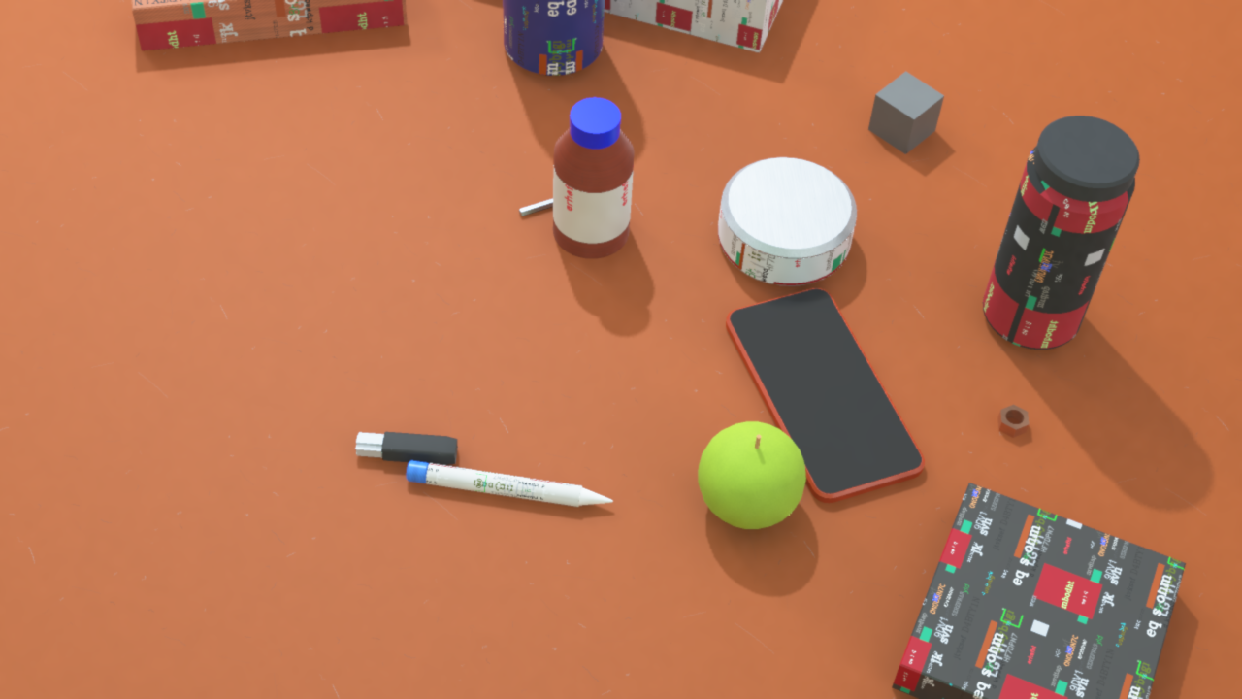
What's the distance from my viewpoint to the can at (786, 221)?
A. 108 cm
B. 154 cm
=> A.
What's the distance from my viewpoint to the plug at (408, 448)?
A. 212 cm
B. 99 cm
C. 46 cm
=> B.
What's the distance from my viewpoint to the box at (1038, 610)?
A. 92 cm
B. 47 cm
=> A.
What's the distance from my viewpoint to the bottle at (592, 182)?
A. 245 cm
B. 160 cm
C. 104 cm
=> C.
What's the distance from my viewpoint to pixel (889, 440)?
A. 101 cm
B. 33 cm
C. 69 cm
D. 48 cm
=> A.
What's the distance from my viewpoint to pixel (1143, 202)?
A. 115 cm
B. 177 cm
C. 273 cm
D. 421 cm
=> A.
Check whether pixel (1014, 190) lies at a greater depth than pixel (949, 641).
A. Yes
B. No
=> A.
